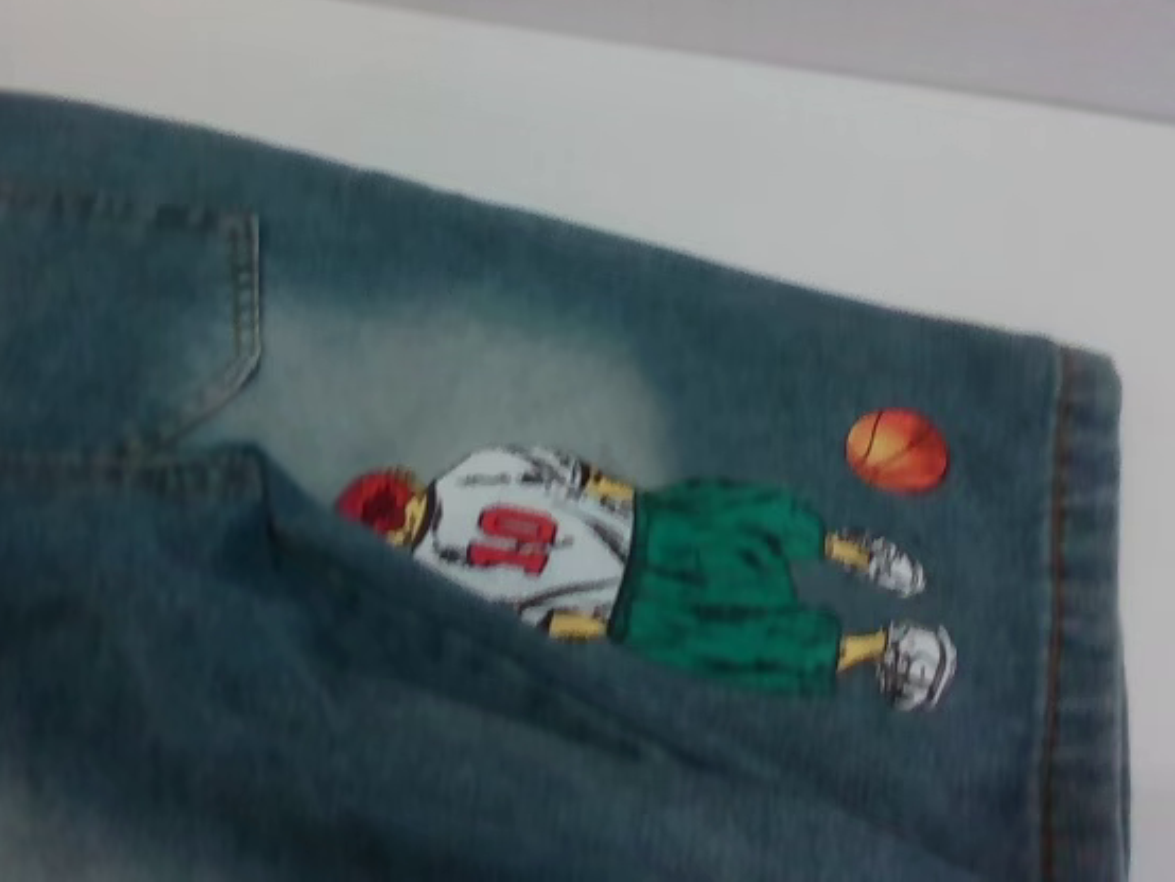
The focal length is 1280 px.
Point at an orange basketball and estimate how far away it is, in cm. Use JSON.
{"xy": [893, 446], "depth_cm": 35.2}
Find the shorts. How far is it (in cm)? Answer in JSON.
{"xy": [141, 637], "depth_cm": 30.5}
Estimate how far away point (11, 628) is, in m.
0.315
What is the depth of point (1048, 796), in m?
0.293
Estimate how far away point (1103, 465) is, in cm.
34.5
